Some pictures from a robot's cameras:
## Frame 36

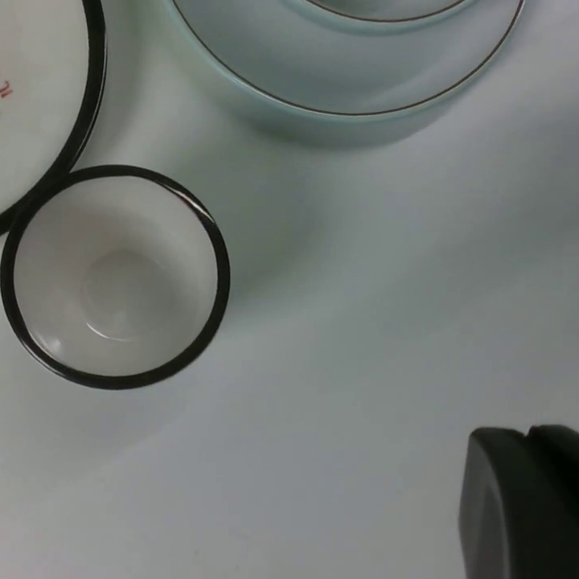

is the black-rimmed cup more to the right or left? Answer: left
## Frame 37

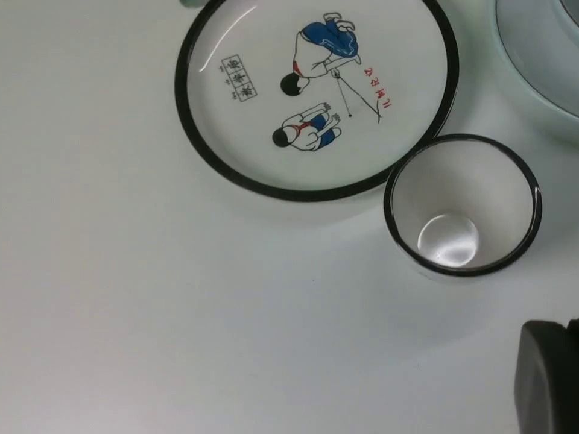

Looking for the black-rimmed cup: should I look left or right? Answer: right
